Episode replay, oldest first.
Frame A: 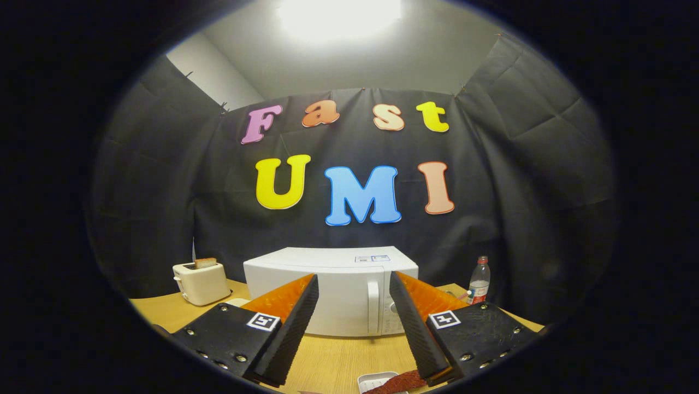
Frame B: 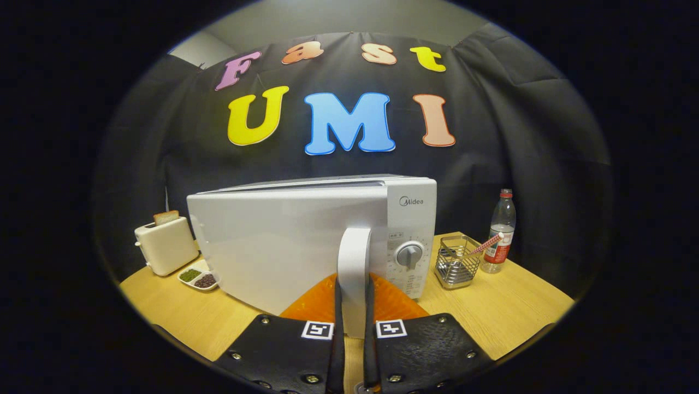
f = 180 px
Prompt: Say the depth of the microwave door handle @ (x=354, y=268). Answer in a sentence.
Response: From the look of it, the microwave door handle @ (x=354, y=268) is 109mm from the camera.

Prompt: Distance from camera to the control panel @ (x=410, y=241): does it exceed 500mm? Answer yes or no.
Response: No

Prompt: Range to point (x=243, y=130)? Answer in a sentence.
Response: Point (x=243, y=130) is at a depth of 570mm.

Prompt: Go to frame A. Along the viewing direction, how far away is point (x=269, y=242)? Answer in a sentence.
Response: From where the picture was taken, point (x=269, y=242) is about 738mm away.

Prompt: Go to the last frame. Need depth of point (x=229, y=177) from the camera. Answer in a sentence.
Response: The camera sees point (x=229, y=177) at a depth of 589mm.

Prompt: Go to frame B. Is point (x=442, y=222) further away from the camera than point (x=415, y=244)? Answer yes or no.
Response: Yes

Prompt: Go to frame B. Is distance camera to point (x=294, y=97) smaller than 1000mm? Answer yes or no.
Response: Yes

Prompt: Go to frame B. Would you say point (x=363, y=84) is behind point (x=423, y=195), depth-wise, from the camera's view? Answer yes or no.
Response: Yes

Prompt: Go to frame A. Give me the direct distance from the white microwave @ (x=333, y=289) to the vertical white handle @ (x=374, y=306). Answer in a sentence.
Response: The distance of the white microwave @ (x=333, y=289) from the vertical white handle @ (x=374, y=306) is about 86mm.

